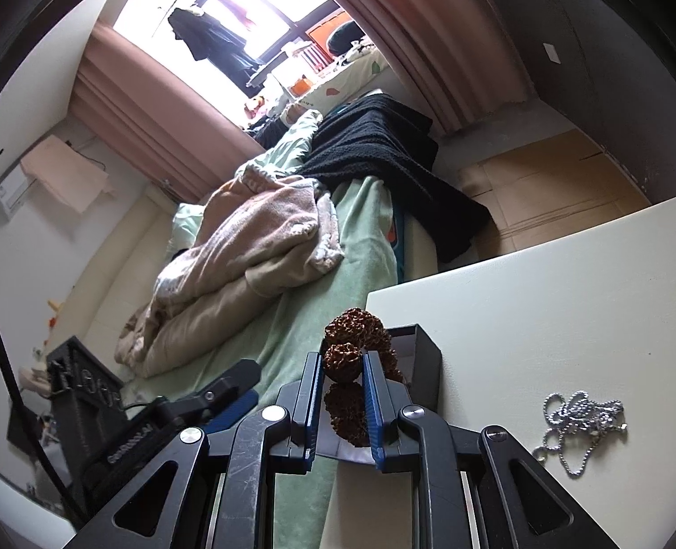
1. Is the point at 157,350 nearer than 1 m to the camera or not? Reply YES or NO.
YES
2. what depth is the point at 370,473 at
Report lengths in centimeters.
20.2 cm
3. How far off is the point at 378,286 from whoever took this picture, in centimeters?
41.5 cm
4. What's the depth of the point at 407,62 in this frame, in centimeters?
101.6 cm
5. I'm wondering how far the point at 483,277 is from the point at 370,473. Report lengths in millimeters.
224 mm
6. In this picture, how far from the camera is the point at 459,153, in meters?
1.182 m
